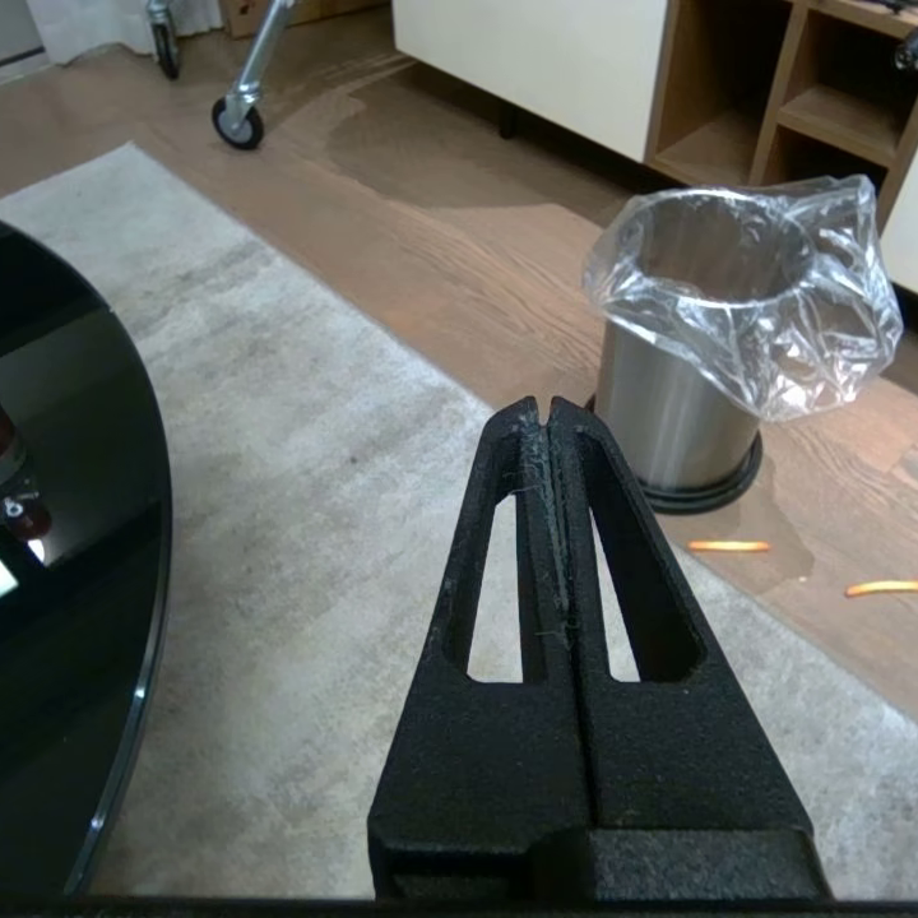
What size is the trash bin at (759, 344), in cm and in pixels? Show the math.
True size ≈ 30.7 cm
Endpoints: (601, 358), (899, 333)
Size in the image = √((899 - 601)² + (358 - 333)²) = 299 px
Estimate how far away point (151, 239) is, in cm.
141.2
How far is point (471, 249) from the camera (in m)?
1.38
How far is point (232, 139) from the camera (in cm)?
159.4
